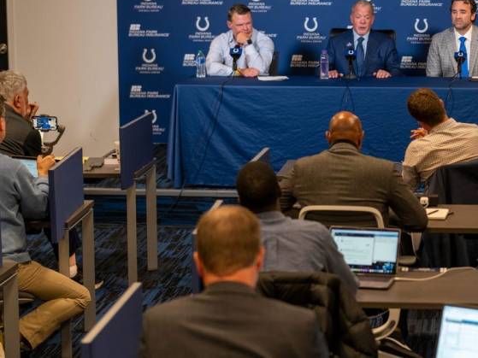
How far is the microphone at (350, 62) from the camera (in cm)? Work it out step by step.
Edges: (350, 41), (351, 78)
Physical span parallel to the image plane ≈ 31.1 cm
Span in the image = sqrt((351 - 350)^2 + (78 - 41)^2) = 37 px
Focal length ≈ 2110 px
Distance from the camera = focal length * physical span / span in the image = 2110 * 31.1 / 37 = 1773.5 cm
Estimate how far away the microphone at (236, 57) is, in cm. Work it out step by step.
Edges: (237, 44), (234, 75)
Physical span parallel to the image plane ≈ 26.1 cm
Span in the image = sqrt((237 - 234)^2 + (75 - 44)^2) = 31 px
Distance from the camera = focal length * physical span / span in the image = 2110 * 26.1 / 31 = 1776.5 cm
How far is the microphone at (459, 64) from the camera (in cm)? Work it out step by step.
Edges: (459, 51), (462, 77)
Physical span parallel to the image plane ≈ 21.9 cm
Span in the image = sqrt((462 - 459)^2 + (77 - 51)^2) = 26 px
Distance from the camera = focal length * physical span / span in the image = 2110 * 21.9 / 26 = 1777.3 cm
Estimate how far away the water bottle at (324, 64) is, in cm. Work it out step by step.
Edges: (324, 49), (324, 79)
Physical span parallel to the image plane ≈ 25.3 cm
Span in the image = 79 - 49 = 30 px
Distance from the camera = focal length * physical span / span in the image = 2110 * 25.3 / 30 = 1779.4 cm
